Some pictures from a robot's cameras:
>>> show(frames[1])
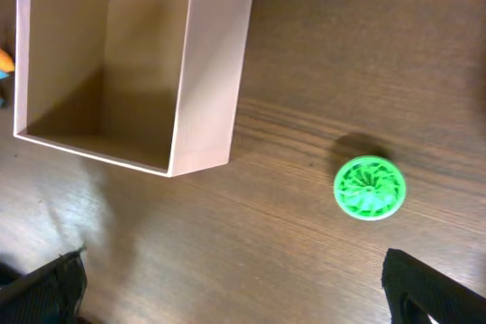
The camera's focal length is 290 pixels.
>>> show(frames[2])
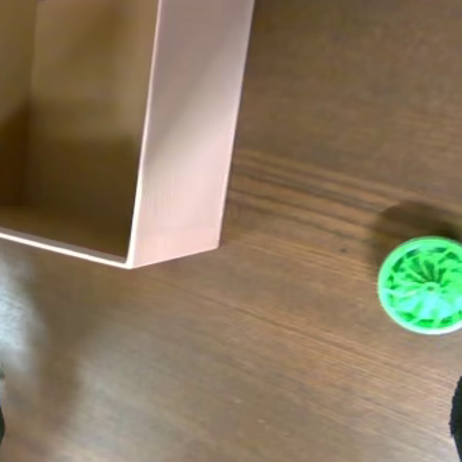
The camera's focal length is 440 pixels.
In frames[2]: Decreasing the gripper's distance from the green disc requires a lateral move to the right.
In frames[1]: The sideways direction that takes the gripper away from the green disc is left.
